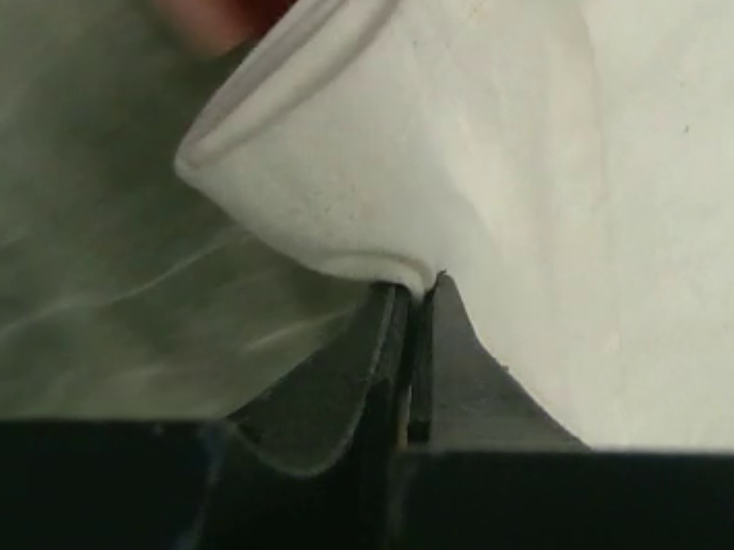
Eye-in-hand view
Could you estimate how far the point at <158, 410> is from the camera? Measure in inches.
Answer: 12in
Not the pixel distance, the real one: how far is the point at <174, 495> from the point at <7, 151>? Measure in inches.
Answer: 10in
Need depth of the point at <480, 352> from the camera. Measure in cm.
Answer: 10cm
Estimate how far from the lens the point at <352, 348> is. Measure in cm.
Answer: 11cm
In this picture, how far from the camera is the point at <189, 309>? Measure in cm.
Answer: 31cm
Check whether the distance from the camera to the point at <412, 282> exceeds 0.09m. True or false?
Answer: true
